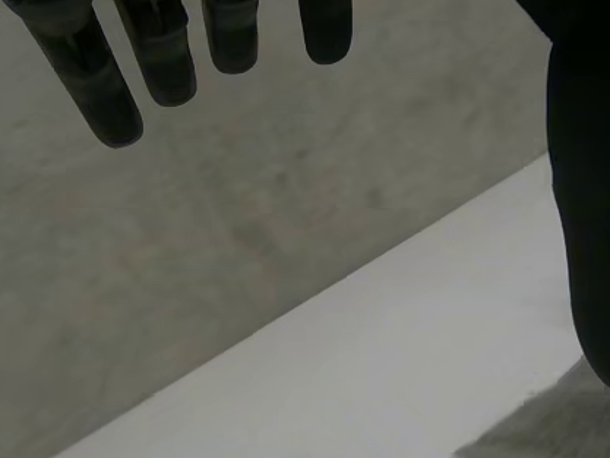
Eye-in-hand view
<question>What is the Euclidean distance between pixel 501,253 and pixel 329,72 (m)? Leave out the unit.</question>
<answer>0.322</answer>
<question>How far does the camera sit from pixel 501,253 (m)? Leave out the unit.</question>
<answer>0.610</answer>
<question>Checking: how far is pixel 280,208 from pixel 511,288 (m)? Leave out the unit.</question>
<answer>0.311</answer>
